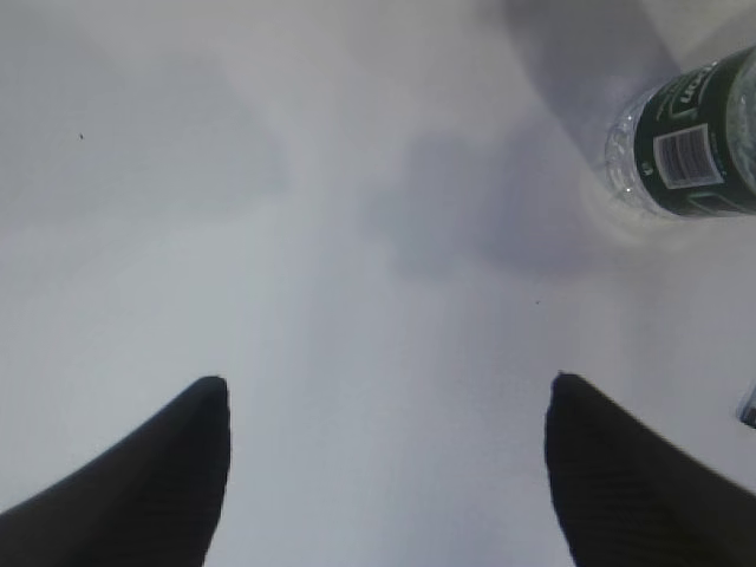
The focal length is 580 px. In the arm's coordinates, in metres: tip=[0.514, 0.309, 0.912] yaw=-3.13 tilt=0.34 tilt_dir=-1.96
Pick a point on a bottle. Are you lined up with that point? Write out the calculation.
Bottle: at (680, 144)
Spot straight below the gripper: (342, 321)
Offset right in the image ~ 0.117 m
Offset up in the image ~ 0.071 m
Image right, in the arm's axes = (cos(yaw), sin(yaw)) = (cos(-3.13), sin(-3.13)) = (-1.000, -0.012)
Image up, in the arm's axes = (-sin(yaw), cos(yaw)) = (0.012, -1.000)
Move = offset right * image right + offset up * image up = 0.117 * (-1.000, -0.012) + 0.071 * (0.012, -1.000) = (-0.116, -0.072) m
Goal = tip + move = (0.514, 0.309) + (-0.116, -0.072) = (0.398, 0.237) m
Distance to move = sqrt((-0.116)**2 + (-0.072)**2) = 0.137 m
Lined up (within 0.02 m)? 0.137 >= 0.02, so no
